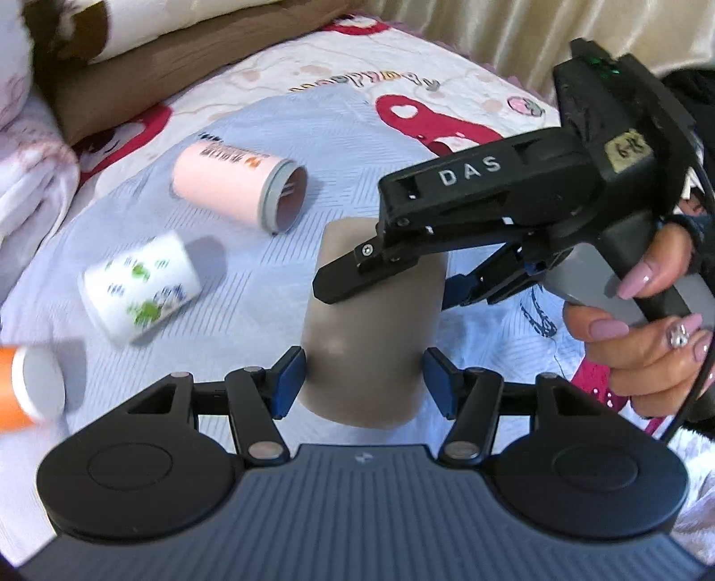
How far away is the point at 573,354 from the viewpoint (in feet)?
0.854

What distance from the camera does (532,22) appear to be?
0.567 meters

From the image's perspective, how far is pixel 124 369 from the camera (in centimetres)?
20.0

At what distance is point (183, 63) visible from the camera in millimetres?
360

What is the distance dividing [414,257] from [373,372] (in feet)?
0.172

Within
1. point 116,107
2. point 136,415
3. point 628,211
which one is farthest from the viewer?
point 116,107

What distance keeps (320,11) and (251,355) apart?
0.623 meters

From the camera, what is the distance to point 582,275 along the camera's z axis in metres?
0.128

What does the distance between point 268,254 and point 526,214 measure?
201 mm

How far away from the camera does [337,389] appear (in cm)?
14.2

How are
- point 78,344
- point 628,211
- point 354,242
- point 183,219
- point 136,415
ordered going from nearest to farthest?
point 136,415, point 628,211, point 354,242, point 78,344, point 183,219

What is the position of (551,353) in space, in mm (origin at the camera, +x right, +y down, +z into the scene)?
(171, 70, 258)

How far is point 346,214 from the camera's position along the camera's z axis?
0.293m

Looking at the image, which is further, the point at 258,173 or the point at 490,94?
the point at 490,94

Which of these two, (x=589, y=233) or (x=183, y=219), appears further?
(x=183, y=219)

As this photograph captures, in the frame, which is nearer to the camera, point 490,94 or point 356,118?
point 356,118

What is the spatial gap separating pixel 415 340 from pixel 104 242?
294 millimetres

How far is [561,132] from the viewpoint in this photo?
0.318 ft

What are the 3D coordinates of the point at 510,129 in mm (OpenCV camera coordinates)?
(233, -227, 448)

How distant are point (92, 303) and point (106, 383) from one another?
77 millimetres

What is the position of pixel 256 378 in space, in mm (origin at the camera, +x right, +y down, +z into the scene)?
(-34, 33, 100)

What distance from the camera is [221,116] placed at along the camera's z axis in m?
0.380

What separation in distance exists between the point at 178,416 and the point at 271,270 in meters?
0.194
